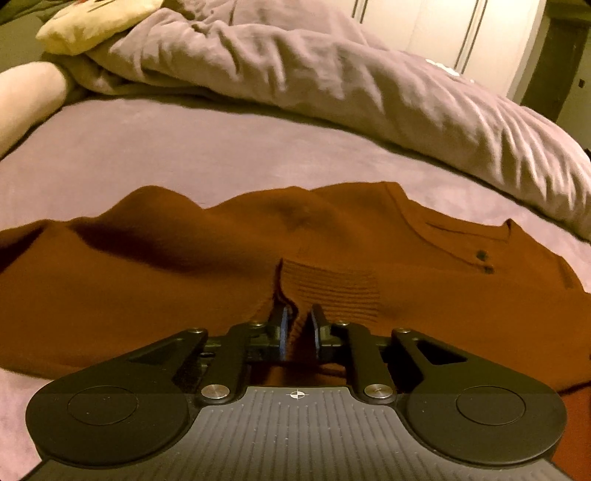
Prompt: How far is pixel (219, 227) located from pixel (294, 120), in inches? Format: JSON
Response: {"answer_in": 11.4}

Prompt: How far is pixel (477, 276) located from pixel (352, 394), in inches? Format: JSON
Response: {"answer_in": 8.3}

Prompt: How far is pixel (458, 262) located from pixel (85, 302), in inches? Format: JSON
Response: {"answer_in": 12.0}

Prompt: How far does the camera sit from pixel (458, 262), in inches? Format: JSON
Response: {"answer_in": 9.1}

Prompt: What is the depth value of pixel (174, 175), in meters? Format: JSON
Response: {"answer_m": 0.258}

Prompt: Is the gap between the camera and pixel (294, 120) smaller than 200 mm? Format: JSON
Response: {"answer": false}

